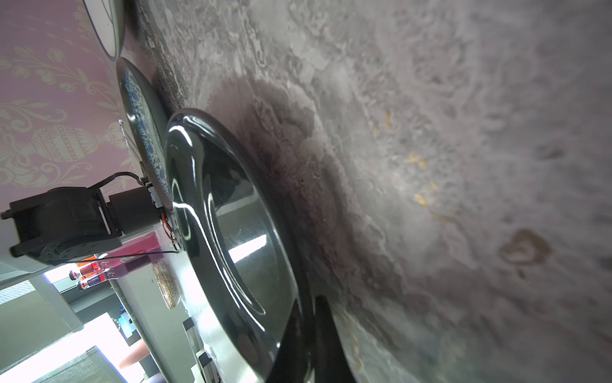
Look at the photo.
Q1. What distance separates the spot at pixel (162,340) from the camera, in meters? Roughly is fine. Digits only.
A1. 0.97

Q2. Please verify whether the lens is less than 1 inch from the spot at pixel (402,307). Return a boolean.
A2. False

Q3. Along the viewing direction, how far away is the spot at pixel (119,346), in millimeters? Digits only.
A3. 941

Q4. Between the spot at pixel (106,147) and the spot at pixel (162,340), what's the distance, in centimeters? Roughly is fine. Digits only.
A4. 87

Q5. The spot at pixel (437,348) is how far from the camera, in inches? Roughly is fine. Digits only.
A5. 3

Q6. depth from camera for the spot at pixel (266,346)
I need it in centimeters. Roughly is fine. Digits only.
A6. 14

